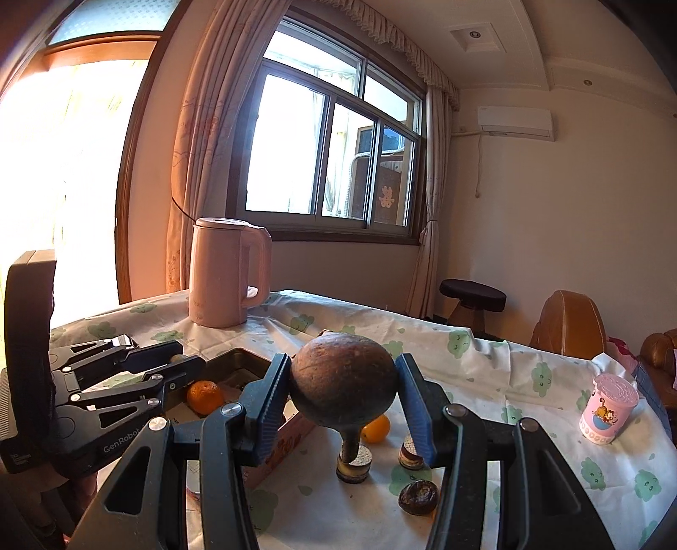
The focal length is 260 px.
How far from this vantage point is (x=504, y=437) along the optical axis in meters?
0.061

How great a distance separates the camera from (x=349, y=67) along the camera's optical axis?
1.440 metres

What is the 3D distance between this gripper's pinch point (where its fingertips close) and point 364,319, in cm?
37.5

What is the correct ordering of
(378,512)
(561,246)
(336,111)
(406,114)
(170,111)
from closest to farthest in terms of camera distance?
1. (378,512)
2. (170,111)
3. (336,111)
4. (561,246)
5. (406,114)

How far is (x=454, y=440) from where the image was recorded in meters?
0.064

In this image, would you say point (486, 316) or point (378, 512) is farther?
point (486, 316)

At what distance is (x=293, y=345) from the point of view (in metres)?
0.455

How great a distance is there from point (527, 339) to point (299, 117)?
2609 mm

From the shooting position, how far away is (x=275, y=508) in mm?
163

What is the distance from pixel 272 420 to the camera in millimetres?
83

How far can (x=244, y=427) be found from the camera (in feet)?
0.234

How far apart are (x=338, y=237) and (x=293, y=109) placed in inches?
35.46

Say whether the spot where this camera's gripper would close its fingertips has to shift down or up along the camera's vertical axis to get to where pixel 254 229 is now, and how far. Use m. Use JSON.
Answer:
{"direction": "up", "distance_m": 0.156}

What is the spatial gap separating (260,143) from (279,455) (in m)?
1.448

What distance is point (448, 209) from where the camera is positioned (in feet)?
7.918

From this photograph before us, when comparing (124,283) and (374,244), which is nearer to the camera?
(124,283)

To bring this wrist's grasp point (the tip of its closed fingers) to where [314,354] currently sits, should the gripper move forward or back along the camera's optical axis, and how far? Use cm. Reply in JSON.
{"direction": "back", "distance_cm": 2.4}

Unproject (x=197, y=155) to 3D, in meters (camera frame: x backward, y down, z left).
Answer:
(-0.847, -0.563, 0.594)

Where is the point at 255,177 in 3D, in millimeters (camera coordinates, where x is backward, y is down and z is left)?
(-1266, -625, 467)

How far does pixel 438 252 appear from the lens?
2362 mm

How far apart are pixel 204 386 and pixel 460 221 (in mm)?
2633

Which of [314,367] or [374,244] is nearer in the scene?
[314,367]

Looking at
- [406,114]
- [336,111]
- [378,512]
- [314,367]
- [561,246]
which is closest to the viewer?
[314,367]

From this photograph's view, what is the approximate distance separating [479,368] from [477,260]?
225.2 centimetres

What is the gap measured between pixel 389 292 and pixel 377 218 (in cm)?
64.2

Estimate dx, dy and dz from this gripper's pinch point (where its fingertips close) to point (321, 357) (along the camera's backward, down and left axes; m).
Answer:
(0.027, -0.010, 0.009)

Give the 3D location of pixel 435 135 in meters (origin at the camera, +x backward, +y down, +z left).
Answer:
(-1.961, -1.432, -0.864)
